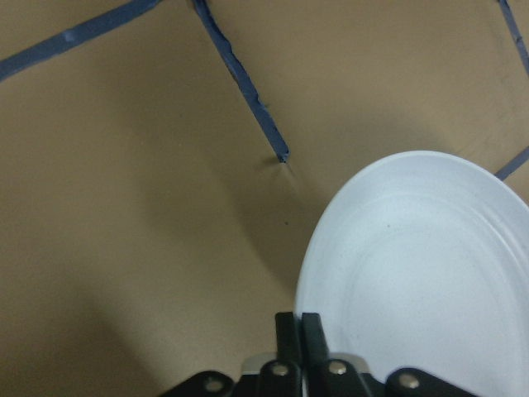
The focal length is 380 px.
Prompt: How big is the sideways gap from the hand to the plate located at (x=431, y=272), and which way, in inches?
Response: Right by 3.0 inches.

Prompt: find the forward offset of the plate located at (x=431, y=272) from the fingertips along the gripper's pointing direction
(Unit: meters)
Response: 0.047 meters.

